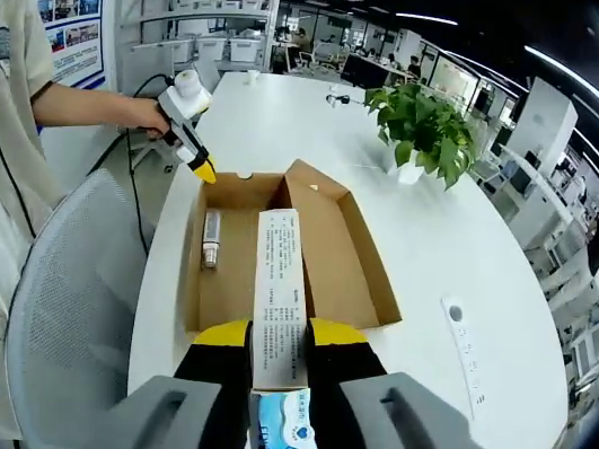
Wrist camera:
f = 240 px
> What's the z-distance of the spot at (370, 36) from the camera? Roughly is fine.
176 inches
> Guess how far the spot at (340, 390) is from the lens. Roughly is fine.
2 inches
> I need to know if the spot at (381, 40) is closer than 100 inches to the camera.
nope
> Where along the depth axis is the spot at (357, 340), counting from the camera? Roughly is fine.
4 inches
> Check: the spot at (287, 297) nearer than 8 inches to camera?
yep
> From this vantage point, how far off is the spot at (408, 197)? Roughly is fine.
25 inches
